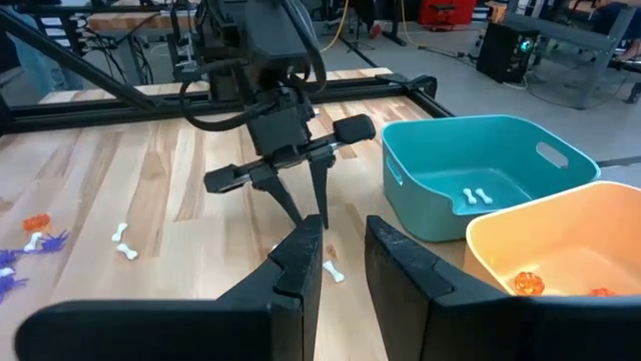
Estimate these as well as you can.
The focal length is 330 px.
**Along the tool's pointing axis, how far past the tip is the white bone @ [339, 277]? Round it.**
I'd say 16 centimetres.

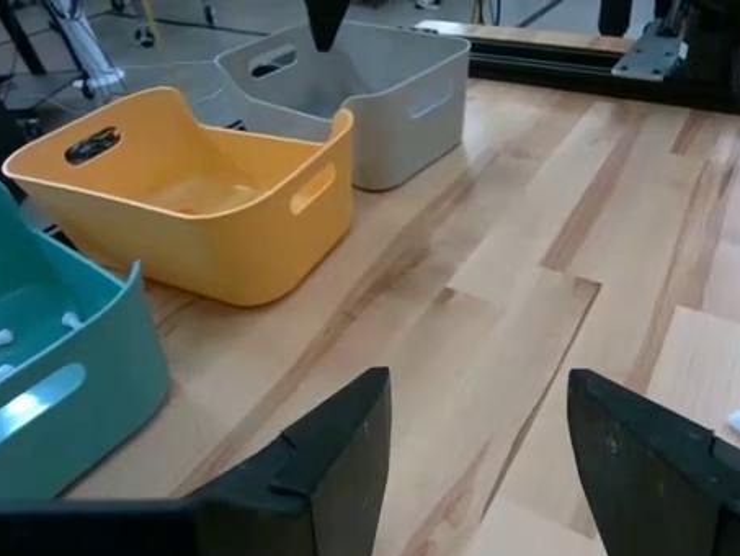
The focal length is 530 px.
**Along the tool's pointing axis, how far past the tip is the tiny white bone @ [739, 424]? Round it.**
I'd say 11 centimetres.

